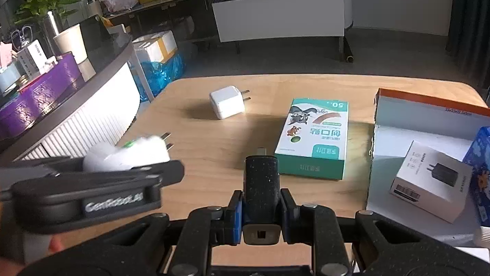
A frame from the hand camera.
<question>distance from camera to the black adapter seen at (442, 172)?</question>
<answer>189 millimeters.</answer>
<question>Give your best guess for how wide the box seen at (312, 145) is.</question>
<answer>66 millimeters.</answer>
<question>Distance of the box seen at (312, 145) from the lens?</question>
<answer>241 millimeters.</answer>
